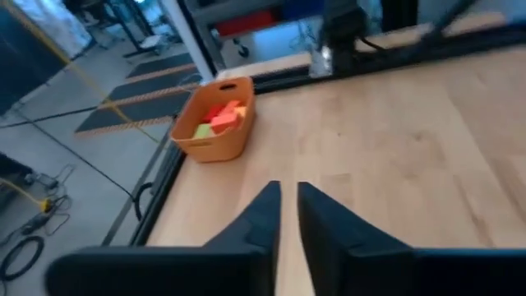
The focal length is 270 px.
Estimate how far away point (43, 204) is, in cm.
212.5
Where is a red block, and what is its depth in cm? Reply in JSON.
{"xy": [227, 120], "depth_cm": 53.2}
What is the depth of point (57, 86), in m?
4.43
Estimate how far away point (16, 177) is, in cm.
240.9
